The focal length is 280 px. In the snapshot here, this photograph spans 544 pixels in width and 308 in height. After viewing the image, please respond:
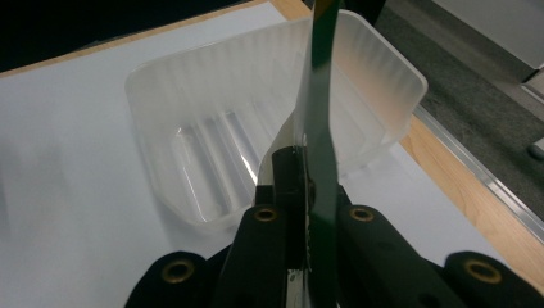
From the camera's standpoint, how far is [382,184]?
0.286 m

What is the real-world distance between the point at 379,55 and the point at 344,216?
0.802 feet

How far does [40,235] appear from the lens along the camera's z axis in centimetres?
25.3

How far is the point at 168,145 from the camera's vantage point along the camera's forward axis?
0.302 meters

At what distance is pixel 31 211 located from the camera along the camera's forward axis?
264 mm

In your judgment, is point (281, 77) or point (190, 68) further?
point (281, 77)

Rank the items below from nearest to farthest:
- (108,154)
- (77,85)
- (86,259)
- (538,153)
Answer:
(86,259)
(108,154)
(77,85)
(538,153)

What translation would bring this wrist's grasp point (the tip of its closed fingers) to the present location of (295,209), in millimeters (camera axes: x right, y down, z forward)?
(-2, 10, -32)

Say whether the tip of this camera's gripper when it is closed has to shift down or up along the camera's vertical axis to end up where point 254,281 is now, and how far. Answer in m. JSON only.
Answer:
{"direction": "down", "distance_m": 0.018}

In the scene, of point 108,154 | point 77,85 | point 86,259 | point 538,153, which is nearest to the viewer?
point 86,259

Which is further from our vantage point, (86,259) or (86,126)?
(86,126)

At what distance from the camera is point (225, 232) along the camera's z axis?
0.848 feet

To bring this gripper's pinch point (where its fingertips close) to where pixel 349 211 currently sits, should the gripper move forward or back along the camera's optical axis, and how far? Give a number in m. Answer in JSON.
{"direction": "back", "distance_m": 0.037}

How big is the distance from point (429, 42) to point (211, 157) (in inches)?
57.27

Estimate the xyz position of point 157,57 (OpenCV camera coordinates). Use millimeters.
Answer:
(-153, -129, 372)

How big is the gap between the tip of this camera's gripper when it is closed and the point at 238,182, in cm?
17.7

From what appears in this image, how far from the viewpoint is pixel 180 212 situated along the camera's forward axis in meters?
0.263

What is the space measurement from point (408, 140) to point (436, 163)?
0.131 ft

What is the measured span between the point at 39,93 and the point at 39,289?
229 millimetres

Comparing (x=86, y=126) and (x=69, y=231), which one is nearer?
(x=69, y=231)

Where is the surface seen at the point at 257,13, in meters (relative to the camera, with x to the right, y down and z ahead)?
(-0.022, -0.216, 0.428)

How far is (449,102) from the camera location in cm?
117.8

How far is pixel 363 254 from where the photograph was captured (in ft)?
0.195

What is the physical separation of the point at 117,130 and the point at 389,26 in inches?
58.32

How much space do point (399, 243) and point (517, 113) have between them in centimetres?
148.9

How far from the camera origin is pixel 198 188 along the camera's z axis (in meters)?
0.279

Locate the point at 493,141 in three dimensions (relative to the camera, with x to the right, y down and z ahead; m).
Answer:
(0.869, -0.046, 1.084)
